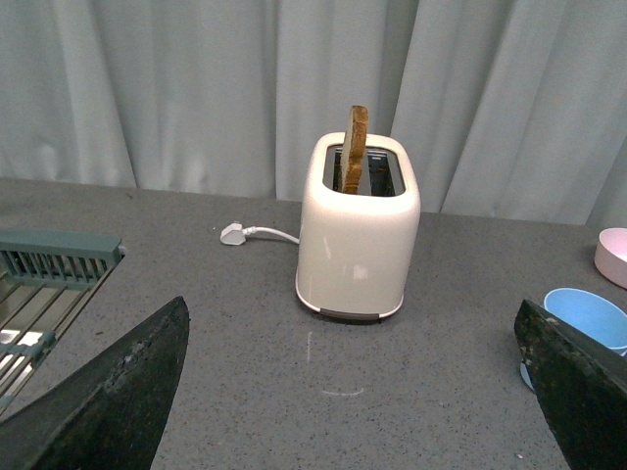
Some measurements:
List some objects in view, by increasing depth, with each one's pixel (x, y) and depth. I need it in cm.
bread slice: [353, 153], 39.5 cm
blue cup: [600, 319], 40.4 cm
white toaster: [355, 251], 41.8 cm
green dish rack: [48, 277], 60.0 cm

